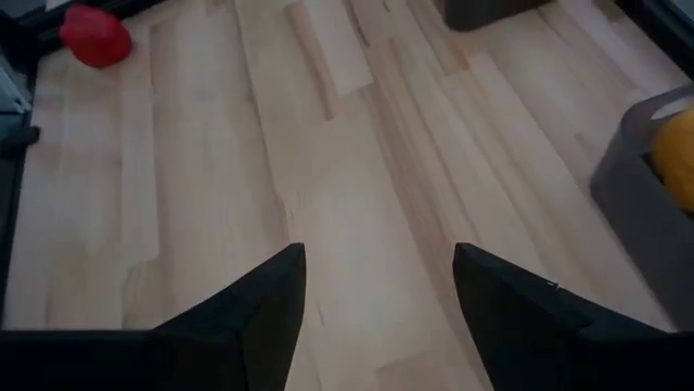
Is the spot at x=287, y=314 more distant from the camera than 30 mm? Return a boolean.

True

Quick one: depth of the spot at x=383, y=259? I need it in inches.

12.2

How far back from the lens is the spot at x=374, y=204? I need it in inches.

13.1

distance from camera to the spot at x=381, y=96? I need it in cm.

37.8

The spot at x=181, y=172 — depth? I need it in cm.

40.2

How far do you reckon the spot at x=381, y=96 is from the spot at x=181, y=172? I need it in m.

0.241

